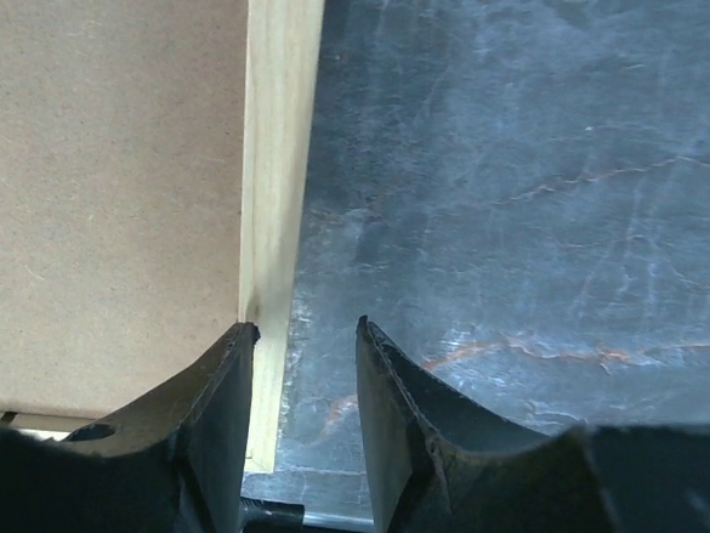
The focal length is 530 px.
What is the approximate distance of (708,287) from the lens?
17.3 cm

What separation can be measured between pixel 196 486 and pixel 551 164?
0.394 feet

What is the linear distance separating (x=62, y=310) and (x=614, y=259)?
0.171 m

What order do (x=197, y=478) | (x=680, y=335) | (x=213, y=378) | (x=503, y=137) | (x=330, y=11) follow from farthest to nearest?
(x=680, y=335)
(x=503, y=137)
(x=330, y=11)
(x=213, y=378)
(x=197, y=478)

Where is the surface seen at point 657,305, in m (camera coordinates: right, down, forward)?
(0.097, 0.013, 0.177)

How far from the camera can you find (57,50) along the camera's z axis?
114mm

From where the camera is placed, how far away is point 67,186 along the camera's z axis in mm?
133

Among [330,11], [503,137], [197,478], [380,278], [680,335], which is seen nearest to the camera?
[197,478]

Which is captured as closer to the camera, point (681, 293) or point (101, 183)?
point (101, 183)

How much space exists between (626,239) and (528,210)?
0.107 ft

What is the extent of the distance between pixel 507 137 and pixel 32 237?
133 millimetres

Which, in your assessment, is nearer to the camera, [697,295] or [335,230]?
[335,230]

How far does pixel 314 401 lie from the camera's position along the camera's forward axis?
19.8 centimetres

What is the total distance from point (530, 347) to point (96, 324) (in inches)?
5.73

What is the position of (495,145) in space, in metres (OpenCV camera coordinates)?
(0.036, -0.032, 0.141)

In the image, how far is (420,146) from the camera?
5.52 inches

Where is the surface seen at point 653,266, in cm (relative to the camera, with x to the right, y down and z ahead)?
(9.0, 0.0, 16.7)

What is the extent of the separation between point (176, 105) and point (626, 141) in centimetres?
11.5

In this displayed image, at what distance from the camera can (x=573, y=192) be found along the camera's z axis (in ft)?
0.494

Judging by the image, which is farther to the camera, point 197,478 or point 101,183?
point 101,183

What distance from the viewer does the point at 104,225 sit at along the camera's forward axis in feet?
0.462

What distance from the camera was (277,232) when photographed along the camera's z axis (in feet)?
0.448

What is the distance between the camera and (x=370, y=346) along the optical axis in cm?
12.0
